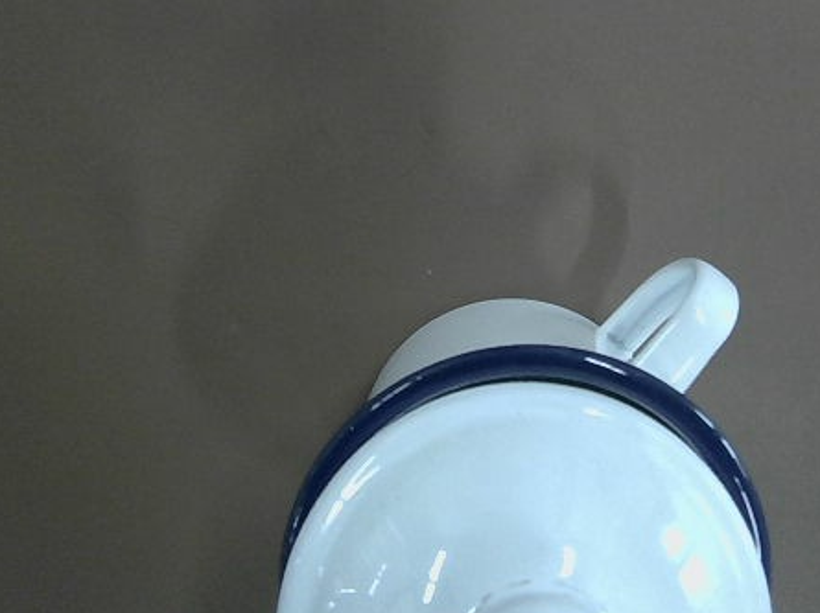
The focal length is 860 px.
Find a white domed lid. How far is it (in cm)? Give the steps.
Position in the image: (524, 536)
Endpoints: (297, 536), (750, 536)
Apparent span = 750 - 297 = 453 px
Real span ≈ 9.0 cm
Depth = focal length × real span / apparent span = 860 × 9.0 / 453 = 17.1 cm
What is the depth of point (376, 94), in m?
0.27
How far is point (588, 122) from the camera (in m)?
0.28
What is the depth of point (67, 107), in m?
0.27
